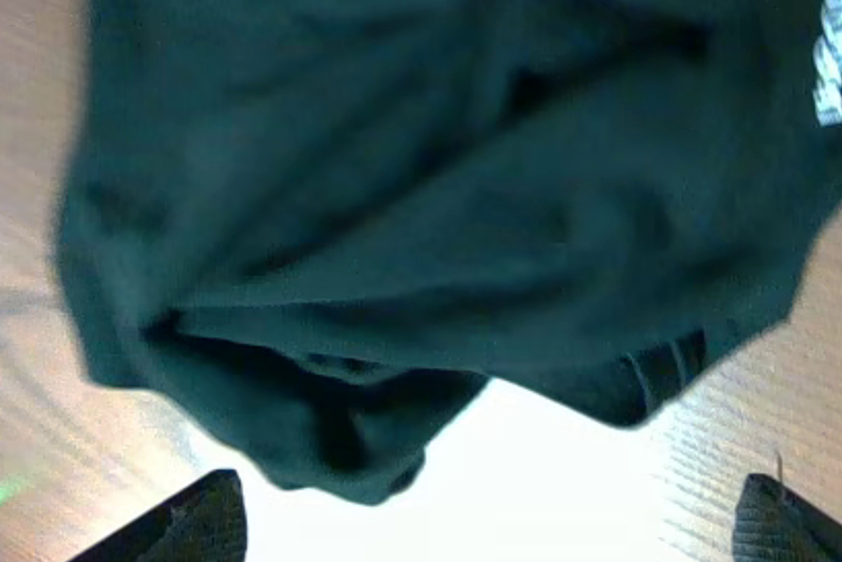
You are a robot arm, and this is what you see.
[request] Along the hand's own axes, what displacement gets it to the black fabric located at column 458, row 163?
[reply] left 0.9 cm, up 2.5 cm, forward 10.7 cm
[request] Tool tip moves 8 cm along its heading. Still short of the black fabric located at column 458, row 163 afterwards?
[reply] yep
